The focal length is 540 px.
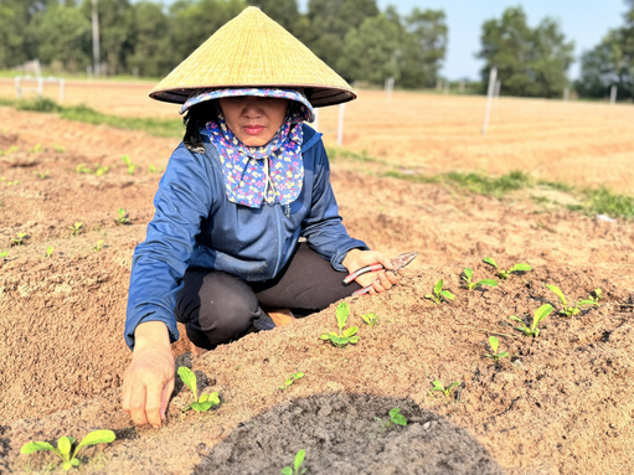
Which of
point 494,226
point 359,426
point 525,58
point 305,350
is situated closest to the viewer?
point 359,426

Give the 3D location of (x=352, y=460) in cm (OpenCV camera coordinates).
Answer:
(10, 64, 155)

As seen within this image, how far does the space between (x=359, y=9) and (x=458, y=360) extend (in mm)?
76006

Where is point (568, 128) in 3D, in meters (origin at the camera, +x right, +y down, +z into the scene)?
(7.97, -3.45, 16.92)

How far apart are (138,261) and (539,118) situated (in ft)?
70.6

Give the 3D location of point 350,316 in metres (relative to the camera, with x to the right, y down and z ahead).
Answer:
(0.15, 0.35, 2.40)

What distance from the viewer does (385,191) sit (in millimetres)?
6068

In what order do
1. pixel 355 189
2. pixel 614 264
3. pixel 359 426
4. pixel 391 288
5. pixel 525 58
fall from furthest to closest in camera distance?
pixel 525 58
pixel 355 189
pixel 614 264
pixel 391 288
pixel 359 426

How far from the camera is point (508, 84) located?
167ft

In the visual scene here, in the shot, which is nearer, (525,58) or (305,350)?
(305,350)

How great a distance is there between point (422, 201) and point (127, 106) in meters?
15.8

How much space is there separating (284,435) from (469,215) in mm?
3924

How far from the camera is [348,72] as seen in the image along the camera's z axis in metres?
54.2

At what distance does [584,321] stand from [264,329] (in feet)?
4.85

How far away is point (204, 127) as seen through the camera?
2291mm

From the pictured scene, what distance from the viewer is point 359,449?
1608mm

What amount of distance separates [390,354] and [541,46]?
57.9m

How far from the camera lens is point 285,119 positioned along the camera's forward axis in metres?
2.37

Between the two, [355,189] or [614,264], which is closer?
[614,264]

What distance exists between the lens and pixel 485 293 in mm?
2666

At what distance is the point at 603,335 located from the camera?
224 centimetres

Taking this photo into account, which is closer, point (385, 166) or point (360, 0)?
point (385, 166)

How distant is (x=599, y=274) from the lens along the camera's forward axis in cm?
292
